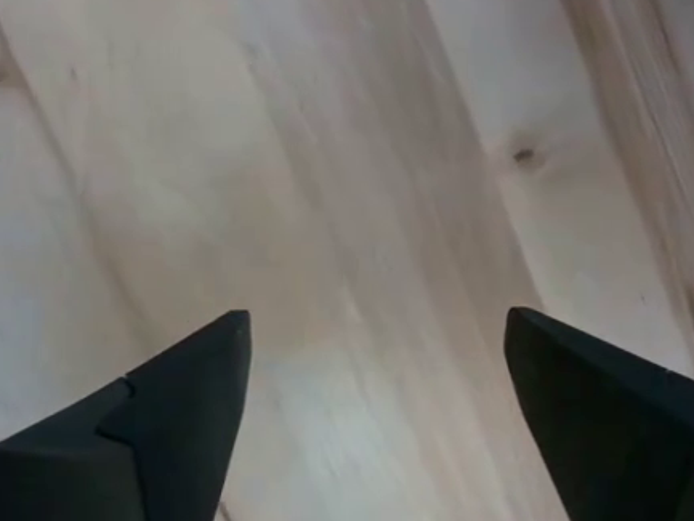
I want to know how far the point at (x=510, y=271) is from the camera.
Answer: 132 millimeters.
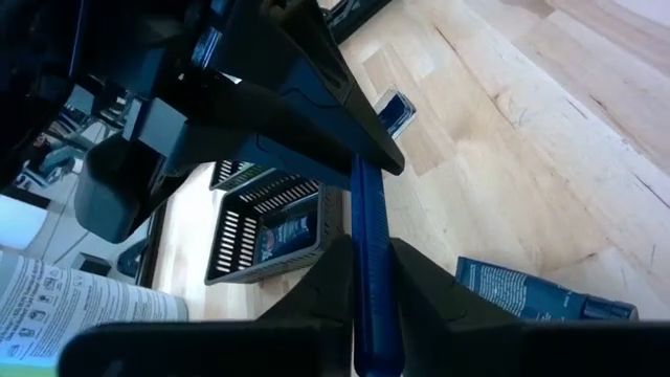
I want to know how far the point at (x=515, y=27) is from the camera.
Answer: 321 millimeters.
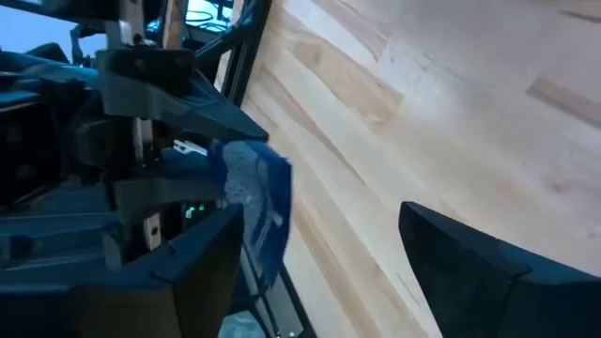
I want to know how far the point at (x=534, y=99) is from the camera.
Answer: 181 millimeters.
